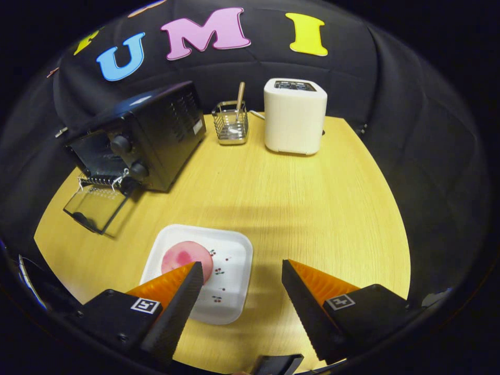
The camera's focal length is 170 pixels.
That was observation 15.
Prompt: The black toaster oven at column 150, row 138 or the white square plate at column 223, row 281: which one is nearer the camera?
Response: The white square plate.

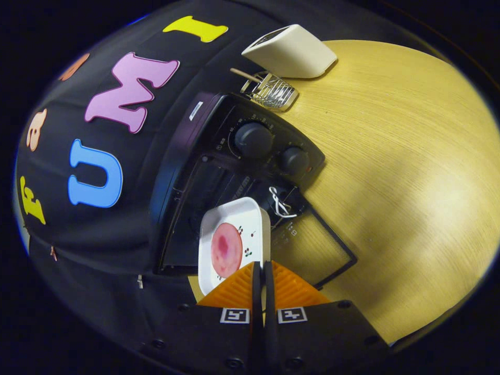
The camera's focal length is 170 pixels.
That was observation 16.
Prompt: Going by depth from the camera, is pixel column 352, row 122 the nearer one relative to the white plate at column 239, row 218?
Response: Nope.

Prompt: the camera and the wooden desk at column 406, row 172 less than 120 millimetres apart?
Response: Nope.

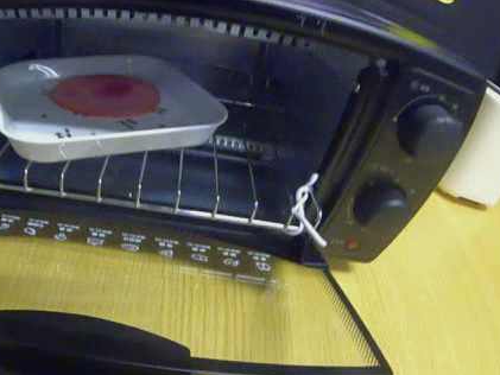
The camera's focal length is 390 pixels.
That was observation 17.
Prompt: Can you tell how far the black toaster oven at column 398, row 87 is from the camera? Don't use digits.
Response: Two hundred two millimetres.

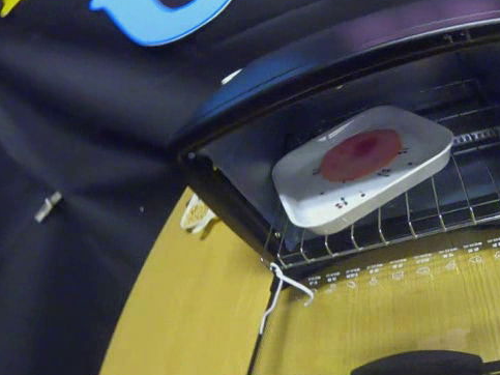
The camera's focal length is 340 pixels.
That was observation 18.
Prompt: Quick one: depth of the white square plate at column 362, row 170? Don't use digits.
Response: Two hundred seventy-three millimetres.

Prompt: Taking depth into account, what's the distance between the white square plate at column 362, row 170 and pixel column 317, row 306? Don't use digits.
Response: One hundred forty-seven millimetres.

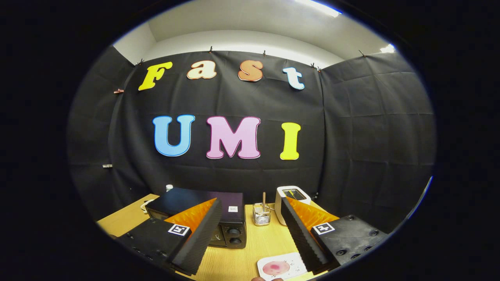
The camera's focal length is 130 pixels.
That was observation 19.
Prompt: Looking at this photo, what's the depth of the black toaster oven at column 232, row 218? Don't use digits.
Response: Three hundred one millimetres.

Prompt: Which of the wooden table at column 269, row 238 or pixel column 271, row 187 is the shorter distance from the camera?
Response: The wooden table at column 269, row 238.

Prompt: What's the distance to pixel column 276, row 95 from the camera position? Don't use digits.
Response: Nine hundred eleven millimetres.

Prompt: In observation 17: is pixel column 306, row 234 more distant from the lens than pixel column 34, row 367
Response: Yep.

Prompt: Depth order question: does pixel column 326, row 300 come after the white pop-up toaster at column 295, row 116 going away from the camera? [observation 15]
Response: Nope.

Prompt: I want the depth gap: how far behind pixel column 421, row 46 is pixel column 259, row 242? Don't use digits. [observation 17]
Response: Seventy-four millimetres.

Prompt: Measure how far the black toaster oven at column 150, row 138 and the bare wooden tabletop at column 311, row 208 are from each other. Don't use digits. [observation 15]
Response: Two hundred ninety-five millimetres.

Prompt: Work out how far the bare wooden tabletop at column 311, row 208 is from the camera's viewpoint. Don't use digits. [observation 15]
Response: Two hundred sixty-two millimetres.

